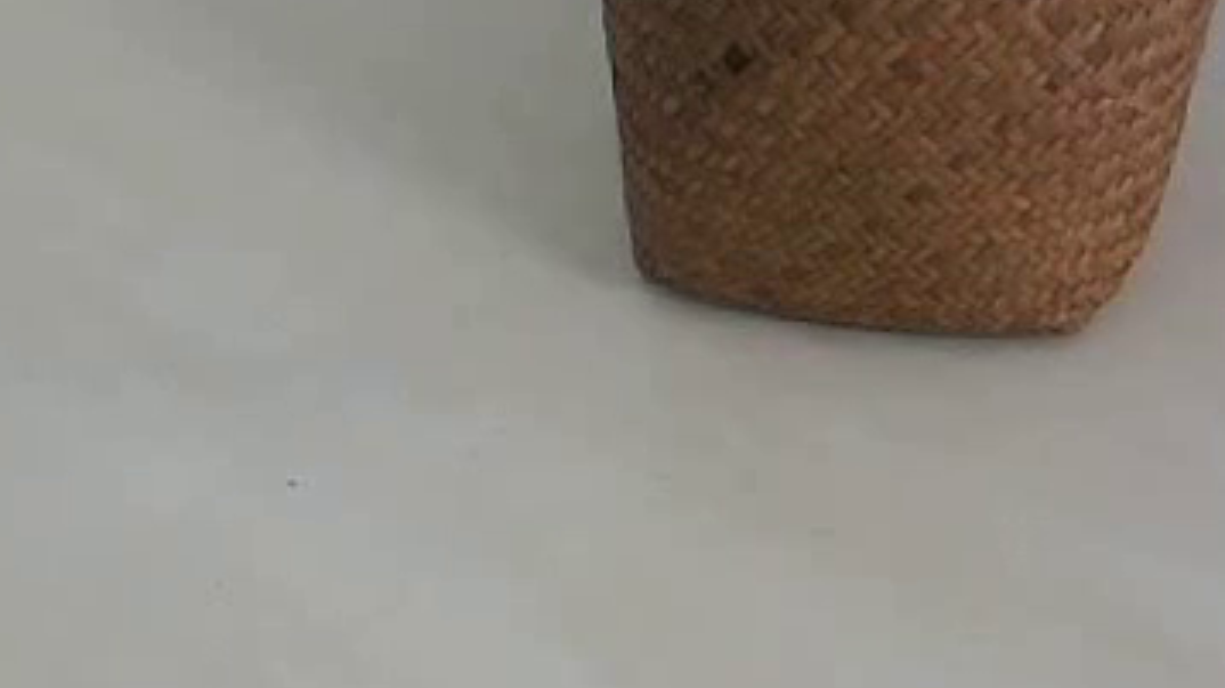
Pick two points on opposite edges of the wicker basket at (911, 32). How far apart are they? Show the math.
Physical span ~ 18.4 cm
Edge pixels: (617, 71), (1192, 71)
Span in the image = 1192 - 617 = 575 px
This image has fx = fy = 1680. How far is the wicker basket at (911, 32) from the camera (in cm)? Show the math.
Distance = focal length * physical span / span in the image = 1680 * 18.4 / 575 = 53.8 cm
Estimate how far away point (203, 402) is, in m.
0.58
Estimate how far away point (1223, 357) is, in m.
0.57
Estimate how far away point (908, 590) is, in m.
0.50
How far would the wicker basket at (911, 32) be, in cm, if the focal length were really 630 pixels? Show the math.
Distance = focal length * physical span / span in the image = 630 * 18.4 / 575 = 20.2 cm
